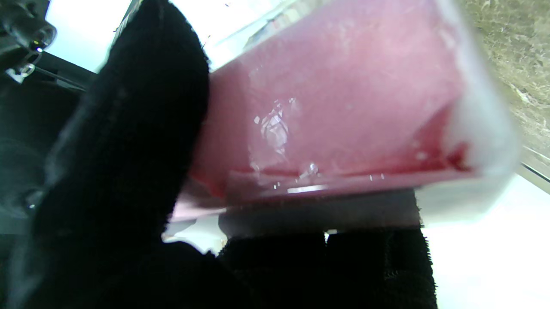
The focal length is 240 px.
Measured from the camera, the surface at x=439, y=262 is 45.9 centimeters away.
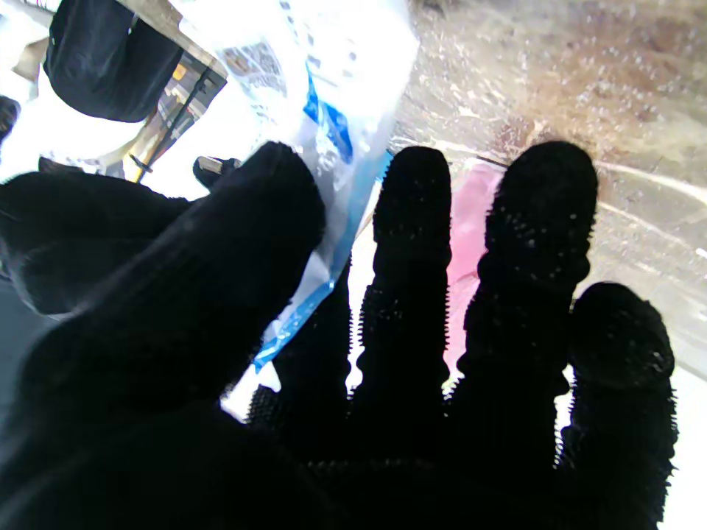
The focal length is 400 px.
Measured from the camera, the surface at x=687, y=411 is 48.0 centimeters away.
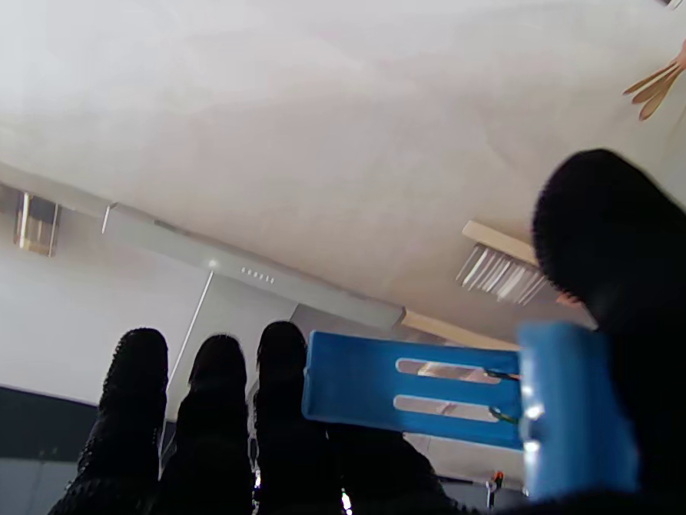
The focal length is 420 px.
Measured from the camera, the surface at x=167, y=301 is 75.0 centimeters away.
